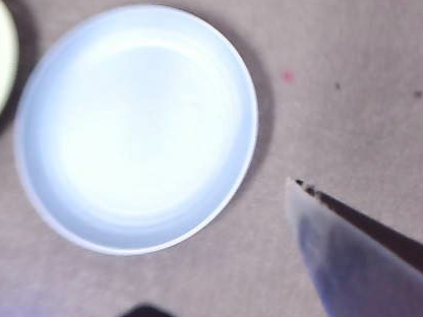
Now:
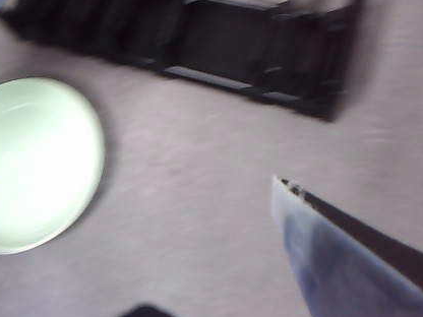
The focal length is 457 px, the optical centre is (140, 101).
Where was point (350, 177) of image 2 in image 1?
[310, 9]
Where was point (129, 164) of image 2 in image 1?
[56, 54]
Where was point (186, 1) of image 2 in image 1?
out of view
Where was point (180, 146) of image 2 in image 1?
[111, 22]
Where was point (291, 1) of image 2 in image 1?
out of view
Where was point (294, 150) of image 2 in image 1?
out of view
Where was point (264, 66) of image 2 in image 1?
out of view
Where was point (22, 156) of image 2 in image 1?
out of view
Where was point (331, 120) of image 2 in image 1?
out of view
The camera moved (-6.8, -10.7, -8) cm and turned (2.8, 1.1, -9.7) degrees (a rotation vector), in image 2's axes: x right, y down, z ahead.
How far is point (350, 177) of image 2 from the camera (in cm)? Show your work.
Match in image 1: (310, 9)
Lens distortion: small
With the camera's turn undone = (310, 9) rotated by (-2.8, -1.1, 9.7) degrees = (310, 61)
Disparity in y = 61 - 177 = -116 px
Pixels from centre = 61 - 101 = -40 px
Depth = (focal length * move down - pixels from centre * move ahead) / disparity = (457 * (-10.7) - (-40) * (-8)) / (-116) = (-4889.9 - 320) / (-116) = -5209.9 / (-116) = 44.9 cm
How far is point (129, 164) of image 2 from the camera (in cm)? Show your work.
Match in image 1: (56, 54)
Lens distortion: small
With the camera's turn undone = (56, 54) rotated by (-2.8, -1.1, 9.7) degrees = (55, 62)
Disparity in y = 62 - 164 = -102 px
Pixels from centre = 62 - 101 = -39 px
Depth = (focal length * move down - pixels from centre * move ahead) / disparity = (457 * (-10.7) - (-39) * (-8)) / (-102) = (-4889.9 - 312) / (-102) = -5201.9 / (-102) = 51.0 cm
